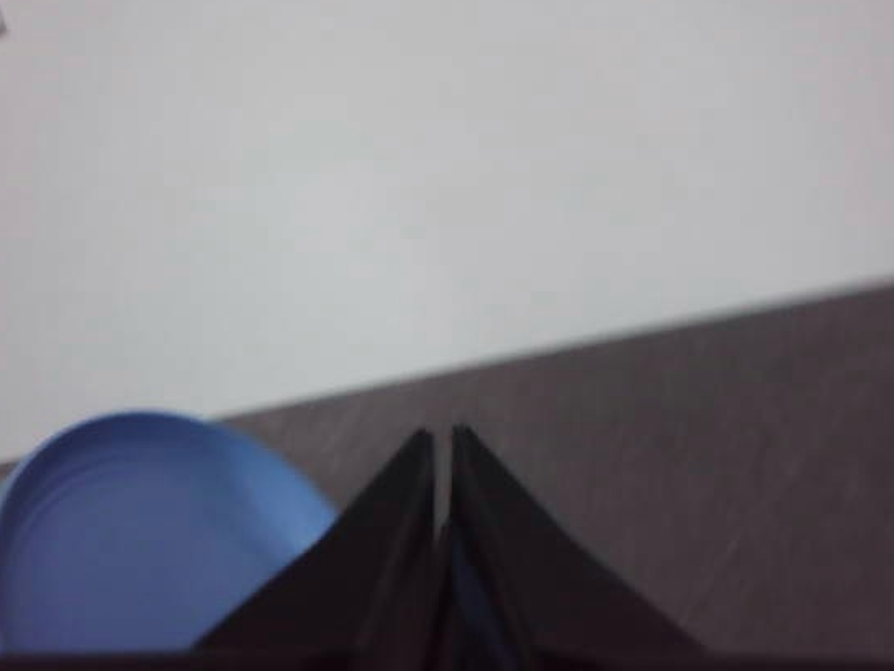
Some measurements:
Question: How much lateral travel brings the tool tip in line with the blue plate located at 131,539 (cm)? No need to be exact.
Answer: Around 14 centimetres left.

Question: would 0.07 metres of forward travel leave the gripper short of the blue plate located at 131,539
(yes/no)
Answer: yes

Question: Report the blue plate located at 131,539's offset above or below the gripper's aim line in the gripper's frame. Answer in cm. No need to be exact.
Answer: Move the gripper 16 centimetres down.

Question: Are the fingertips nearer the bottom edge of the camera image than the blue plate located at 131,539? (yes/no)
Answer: No.

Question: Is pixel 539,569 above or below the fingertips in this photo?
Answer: Pixel 539,569 appears below the fingertips in the photo.

